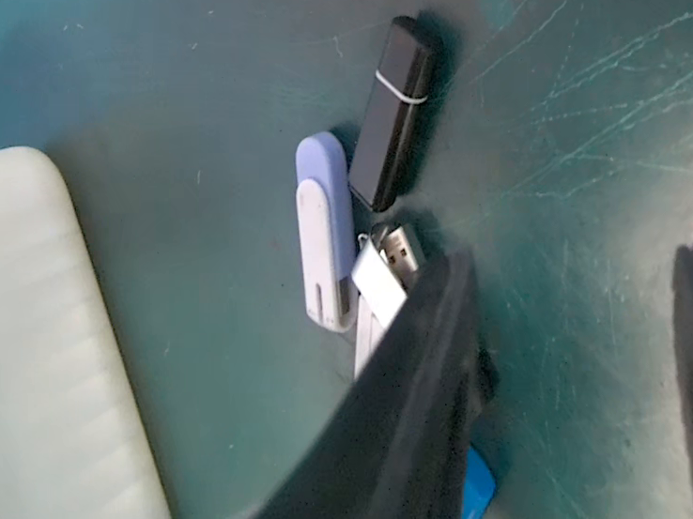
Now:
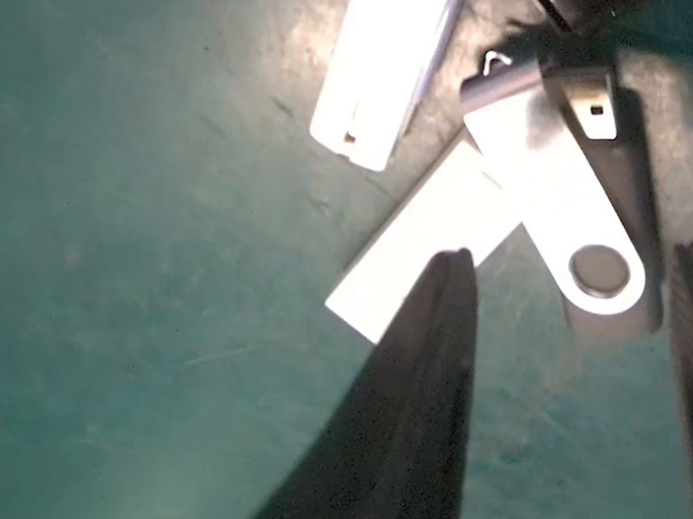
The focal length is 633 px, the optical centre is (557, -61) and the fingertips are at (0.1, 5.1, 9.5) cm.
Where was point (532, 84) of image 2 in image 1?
[372, 249]
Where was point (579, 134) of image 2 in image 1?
[395, 269]
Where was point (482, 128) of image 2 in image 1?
[360, 282]
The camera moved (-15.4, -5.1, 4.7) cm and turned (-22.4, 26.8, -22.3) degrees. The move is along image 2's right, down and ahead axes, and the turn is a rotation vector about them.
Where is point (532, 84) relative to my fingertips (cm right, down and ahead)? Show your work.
Match in image 1: (372, 249)
Lens distortion: small
With the camera's turn undone = (372, 249) rotated by (22.4, -26.8, 22.3) degrees = (-80, -143)
Parallax in x = -80 − 532 = -612 px
Pixels from centre = -80 − 557 = -637 px
Depth = (focal length × move right − pixels from centre × move ahead) / parallax = (633 × (-15.4) − (-637) × 4.7) / (-612) = (-9748.2 − (-2993.9)) / (-612) = -6754.3 / (-612) = 11.0 cm
Right of the camera = (x − centre x) × depth / focal length = (532 − 557) × 11.0 / 633 = -0.4 cm
Down from the camera = (y − centre y) × depth / focal length = (84 − (-61)) × 11.0 / 633 = 2.5 cm
From the fingertips = (right, down, depth) − fingertips = (-0.4, 2.5, 11.0) − (0.1, 5.1, 9.5) = (-0.5, -2.6, 1.5) cm
Between the fingers? no
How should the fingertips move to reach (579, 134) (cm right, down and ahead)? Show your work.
Match in image 1: (395, 269)
Lens distortion: small
With the camera's turn undone = (395, 269) rotated by (22.4, -26.8, 22.3) degrees = (-47, -113)
Parallax in x = -47 − 579 = -626 px
Pixels from centre = -47 − 557 = -604 px
Depth = (focal length × move right − pixels from centre × move ahead) / parallax = (633 × (-15.4) − (-604) × 4.7) / (-626) = (-9748.2 − (-2838.8)) / (-626) = -6909.4 / (-626) = 11.0 cm
Right of the camera ≈ 0.4 cm
Down from the camera ≈ 3.2 cm
From the fingertips = (right, down, depth) − fingertips = (0.4, 3.2, 11.0) − (0.1, 5.1, 9.5) = (0.3, -1.9, 1.5) cm
Between the fingers? no
